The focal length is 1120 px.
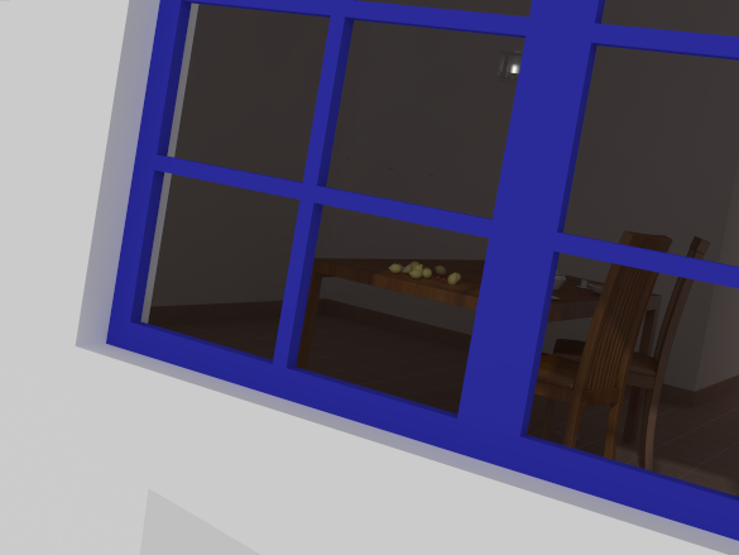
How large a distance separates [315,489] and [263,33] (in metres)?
5.29

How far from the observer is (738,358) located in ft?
25.2

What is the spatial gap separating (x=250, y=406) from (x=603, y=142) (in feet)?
17.8

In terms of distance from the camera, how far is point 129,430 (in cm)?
214

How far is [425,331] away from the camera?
767cm

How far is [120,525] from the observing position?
2151 mm

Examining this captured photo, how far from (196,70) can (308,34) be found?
111 cm

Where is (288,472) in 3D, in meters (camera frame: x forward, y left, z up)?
(1.95, 0.14, -0.33)

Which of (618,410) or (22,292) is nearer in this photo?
(22,292)

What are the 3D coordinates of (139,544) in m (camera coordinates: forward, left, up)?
(2.13, 0.43, -0.50)

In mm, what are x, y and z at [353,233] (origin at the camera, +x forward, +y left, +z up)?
(7970, 116, 316)

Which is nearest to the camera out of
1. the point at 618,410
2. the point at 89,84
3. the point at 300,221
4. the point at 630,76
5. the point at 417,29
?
the point at 300,221

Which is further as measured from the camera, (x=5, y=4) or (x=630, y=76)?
(x=630, y=76)

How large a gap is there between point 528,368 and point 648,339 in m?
3.77

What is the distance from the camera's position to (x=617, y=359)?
4.26 meters

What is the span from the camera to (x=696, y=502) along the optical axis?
5.51 feet

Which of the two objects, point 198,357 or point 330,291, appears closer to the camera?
point 198,357

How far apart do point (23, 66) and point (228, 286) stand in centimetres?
482

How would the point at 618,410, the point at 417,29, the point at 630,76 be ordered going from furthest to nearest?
the point at 417,29
the point at 630,76
the point at 618,410

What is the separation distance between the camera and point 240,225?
7.06 m

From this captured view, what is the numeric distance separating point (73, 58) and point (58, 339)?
0.55 m

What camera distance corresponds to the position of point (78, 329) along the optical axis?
2.21m

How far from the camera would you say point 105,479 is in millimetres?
2169
